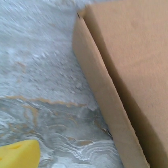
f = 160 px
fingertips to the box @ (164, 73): 8 cm.
